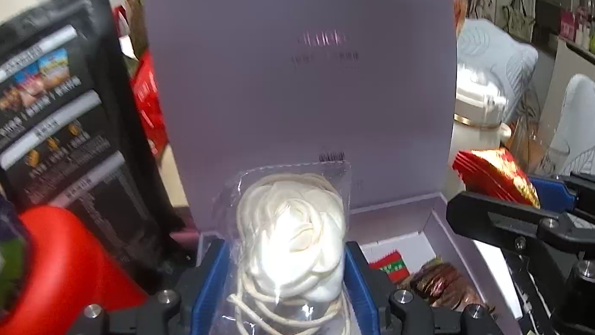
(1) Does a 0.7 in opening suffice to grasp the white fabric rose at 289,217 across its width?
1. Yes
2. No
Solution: 2
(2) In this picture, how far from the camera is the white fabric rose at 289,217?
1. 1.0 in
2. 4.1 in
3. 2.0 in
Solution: 2
